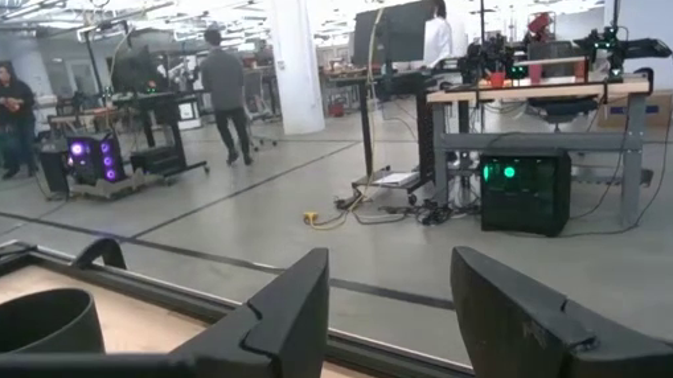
depth to the spot at (462, 42):
11.6 feet
3D dist the spot at (499, 171) to the spot at (462, 42):
4.8 feet
the spot at (126, 8) depth (from camera):
16.8 feet
